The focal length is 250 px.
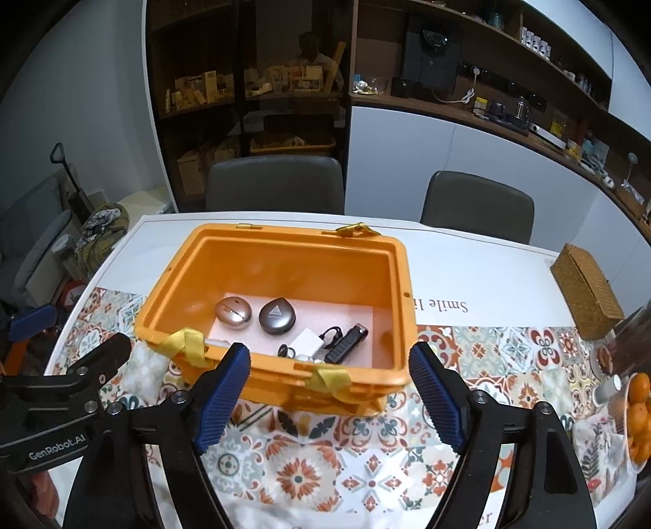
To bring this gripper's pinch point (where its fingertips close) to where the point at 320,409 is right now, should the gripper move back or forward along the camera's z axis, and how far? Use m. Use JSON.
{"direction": "forward", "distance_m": 0.161}

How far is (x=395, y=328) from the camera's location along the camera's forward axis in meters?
0.243

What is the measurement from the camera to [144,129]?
1.004m

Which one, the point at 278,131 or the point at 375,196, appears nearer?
the point at 375,196

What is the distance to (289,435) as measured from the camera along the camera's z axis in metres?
0.278

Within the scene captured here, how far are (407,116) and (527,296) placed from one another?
2.277ft

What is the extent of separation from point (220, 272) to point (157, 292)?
0.447 ft

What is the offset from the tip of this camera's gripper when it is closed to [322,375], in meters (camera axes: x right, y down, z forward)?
(-0.006, 0.036, 0.055)

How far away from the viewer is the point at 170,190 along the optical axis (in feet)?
3.293

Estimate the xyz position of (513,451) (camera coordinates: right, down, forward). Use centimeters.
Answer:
(28.1, 26.2, 23.6)

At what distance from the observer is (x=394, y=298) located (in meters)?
0.268

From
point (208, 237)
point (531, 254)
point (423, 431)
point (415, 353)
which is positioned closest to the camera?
point (415, 353)

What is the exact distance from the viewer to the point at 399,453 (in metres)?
0.261

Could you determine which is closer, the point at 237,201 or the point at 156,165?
the point at 237,201

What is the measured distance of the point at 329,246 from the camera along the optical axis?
32.4 centimetres

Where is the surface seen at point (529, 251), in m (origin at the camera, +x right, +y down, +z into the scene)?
(0.593, -0.085, 0.565)

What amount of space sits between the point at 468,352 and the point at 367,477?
25.4 centimetres

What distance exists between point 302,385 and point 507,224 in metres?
0.698

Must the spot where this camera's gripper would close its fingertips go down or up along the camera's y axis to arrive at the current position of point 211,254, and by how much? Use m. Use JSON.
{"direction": "up", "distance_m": 0.076}

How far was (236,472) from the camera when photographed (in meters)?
0.235

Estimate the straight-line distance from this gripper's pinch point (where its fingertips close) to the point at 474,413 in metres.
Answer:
0.079

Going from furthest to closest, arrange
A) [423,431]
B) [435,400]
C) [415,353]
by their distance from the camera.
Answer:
[423,431]
[415,353]
[435,400]

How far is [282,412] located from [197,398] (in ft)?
0.855

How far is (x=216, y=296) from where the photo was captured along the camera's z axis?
1.254 ft

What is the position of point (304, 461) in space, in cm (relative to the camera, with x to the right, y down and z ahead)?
(-3.2, 22.6, 25.5)

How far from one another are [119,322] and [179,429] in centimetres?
48.2

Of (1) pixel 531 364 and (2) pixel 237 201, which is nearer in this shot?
(1) pixel 531 364
